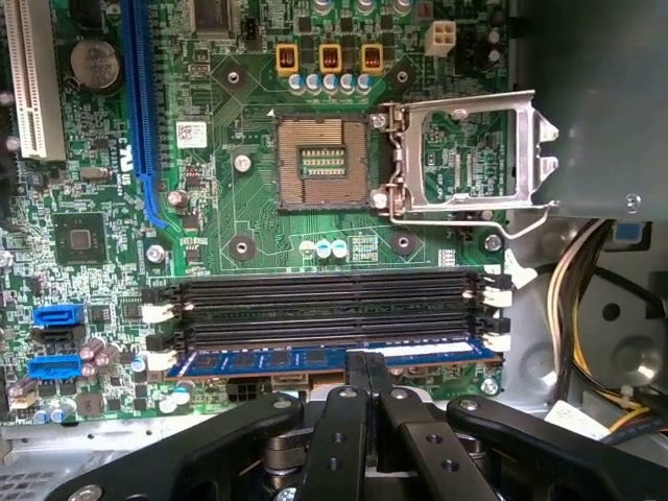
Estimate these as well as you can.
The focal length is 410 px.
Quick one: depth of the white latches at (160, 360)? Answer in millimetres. 176 millimetres
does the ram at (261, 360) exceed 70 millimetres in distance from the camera yes
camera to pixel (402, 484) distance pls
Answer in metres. 0.084 metres
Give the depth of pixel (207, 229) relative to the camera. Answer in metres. 0.188 metres
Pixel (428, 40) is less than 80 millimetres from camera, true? no
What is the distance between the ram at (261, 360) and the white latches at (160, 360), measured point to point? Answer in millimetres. 44 millimetres
